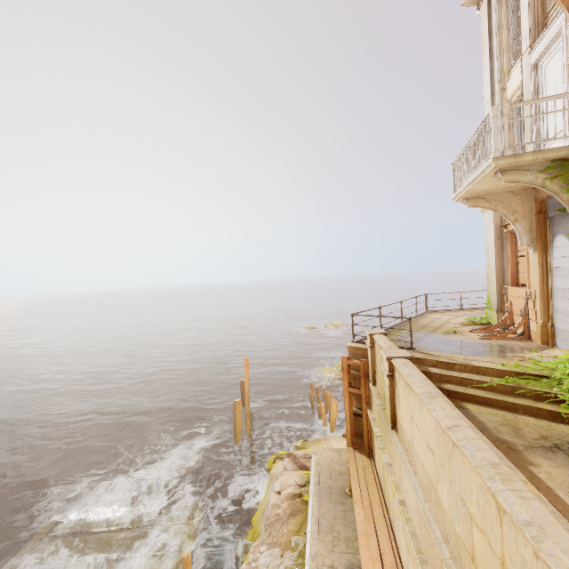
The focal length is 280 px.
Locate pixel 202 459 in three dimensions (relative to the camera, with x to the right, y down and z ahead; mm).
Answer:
(-5036, 10698, 17422)

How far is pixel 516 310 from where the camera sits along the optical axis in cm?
965

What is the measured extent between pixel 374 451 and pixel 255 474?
10912 mm

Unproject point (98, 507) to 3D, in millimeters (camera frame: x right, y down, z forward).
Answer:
(-9155, 10947, 13984)

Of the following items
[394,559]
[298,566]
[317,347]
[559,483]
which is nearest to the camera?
[559,483]

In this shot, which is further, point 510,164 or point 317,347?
point 317,347

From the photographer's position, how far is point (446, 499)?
346 centimetres

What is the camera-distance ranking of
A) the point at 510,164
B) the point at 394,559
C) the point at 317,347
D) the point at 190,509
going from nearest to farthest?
the point at 394,559 → the point at 510,164 → the point at 190,509 → the point at 317,347

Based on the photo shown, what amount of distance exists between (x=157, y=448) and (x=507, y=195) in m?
23.6

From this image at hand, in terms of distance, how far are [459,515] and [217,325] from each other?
7075 centimetres

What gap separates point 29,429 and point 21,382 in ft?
56.3

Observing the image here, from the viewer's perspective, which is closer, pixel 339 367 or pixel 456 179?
pixel 456 179

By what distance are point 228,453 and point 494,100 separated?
2273cm

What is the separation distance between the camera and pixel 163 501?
14.0 m

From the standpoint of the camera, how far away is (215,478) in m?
16.3

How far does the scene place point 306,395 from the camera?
2691 cm

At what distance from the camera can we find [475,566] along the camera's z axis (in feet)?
9.29

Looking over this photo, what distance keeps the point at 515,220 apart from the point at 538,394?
526cm

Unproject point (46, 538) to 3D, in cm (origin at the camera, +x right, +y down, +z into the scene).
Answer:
(-1019, 1087, 1219)

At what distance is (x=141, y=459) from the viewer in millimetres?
18078

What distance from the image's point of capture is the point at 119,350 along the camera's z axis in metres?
50.1

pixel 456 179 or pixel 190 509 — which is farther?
pixel 190 509

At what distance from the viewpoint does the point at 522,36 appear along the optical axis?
27.9 ft
